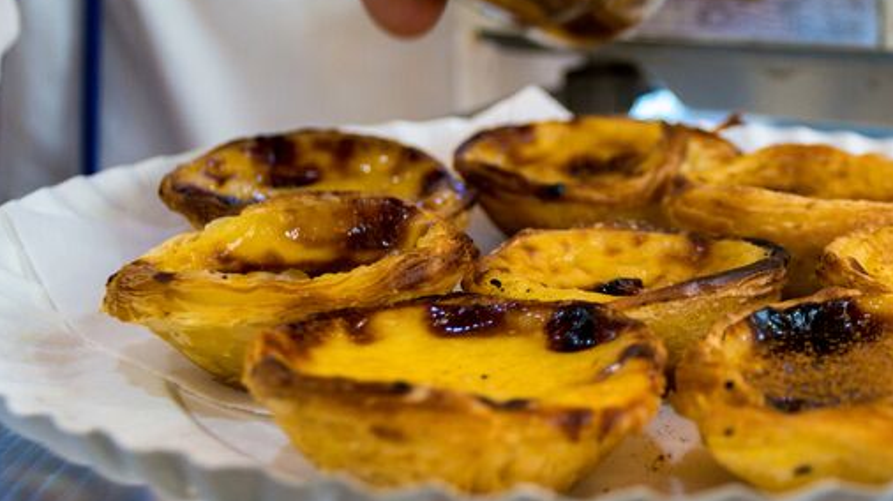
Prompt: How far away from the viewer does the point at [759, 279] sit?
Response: 47.6 cm

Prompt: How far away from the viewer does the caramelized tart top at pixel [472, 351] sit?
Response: 44.0 cm

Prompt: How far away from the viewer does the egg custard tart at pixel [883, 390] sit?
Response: 42.4 cm

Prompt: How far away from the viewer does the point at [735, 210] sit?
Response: 53.5 cm

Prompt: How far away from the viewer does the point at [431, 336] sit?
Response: 44.6 cm

